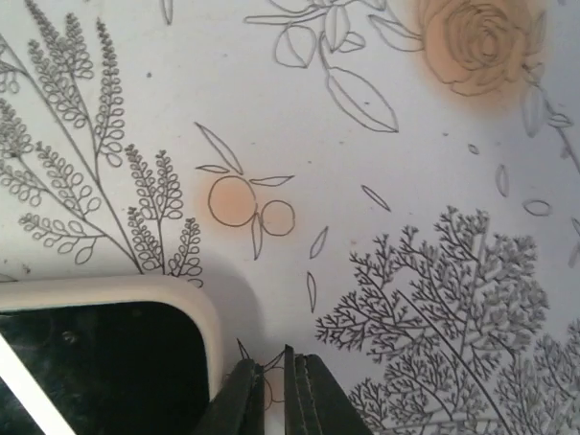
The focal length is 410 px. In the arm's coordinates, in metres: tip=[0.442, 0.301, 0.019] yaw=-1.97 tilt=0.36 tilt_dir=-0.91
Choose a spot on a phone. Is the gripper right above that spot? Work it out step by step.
Phone: at (28, 369)
Going straight down, the gripper lands at: (282, 380)
Offset right in the image ≈ -0.054 m
Offset up in the image ≈ 0.009 m
Image right, in the arm's axes = (cos(yaw), sin(yaw)) = (cos(-1.97), sin(-1.97)) = (-0.389, -0.921)
Image up, in the arm's axes = (-sin(yaw), cos(yaw)) = (0.921, -0.389)
Move = offset right × image right + offset up × image up = -0.054 × (-0.389, -0.921) + 0.009 × (0.921, -0.389) = (0.029, 0.046) m
New position = tip + move = (0.442, 0.301) + (0.029, 0.046) = (0.471, 0.347) m
Length of the move = √(0.029² + 0.046²) = 0.054 m
Lined up (within 0.02 m)? 0.054 ≥ 0.02, so no
